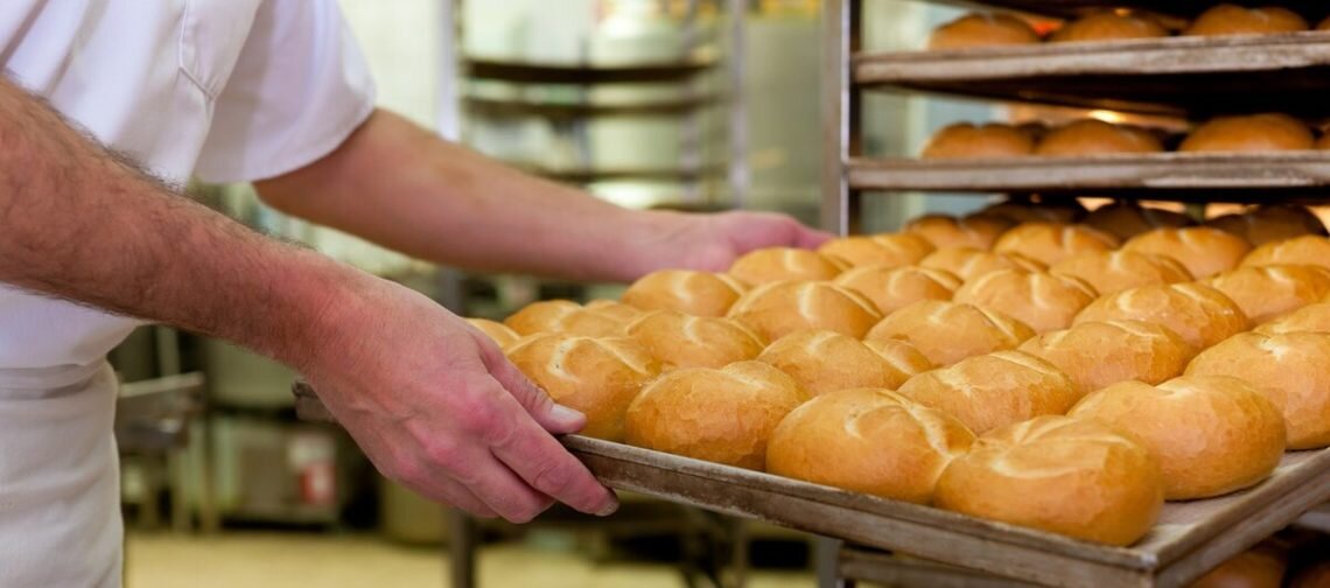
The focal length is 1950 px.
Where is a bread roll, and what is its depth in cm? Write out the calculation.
Position in the image: (1057, 481)
Edges: (943, 473), (1161, 489)
Size in pixels = √((1161 − 943)² + (489 − 473)²) = 219 px
Real size ≈ 9.5 cm
Distance = focal length × real size / size in pixels = 1950 × 9.5 / 219 = 84.6 cm
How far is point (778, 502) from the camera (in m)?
0.877
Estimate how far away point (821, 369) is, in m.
1.027
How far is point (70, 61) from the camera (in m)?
1.114
